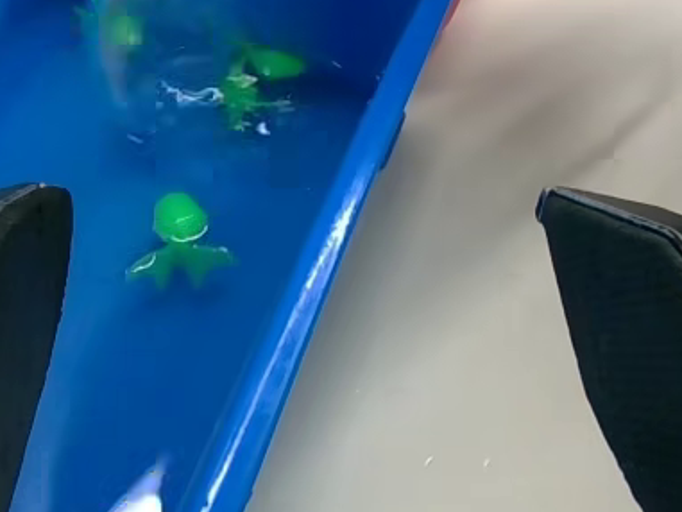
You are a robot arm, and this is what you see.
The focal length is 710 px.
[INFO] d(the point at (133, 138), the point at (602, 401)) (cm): 20
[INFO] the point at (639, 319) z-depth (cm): 8
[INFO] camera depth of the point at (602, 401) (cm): 9
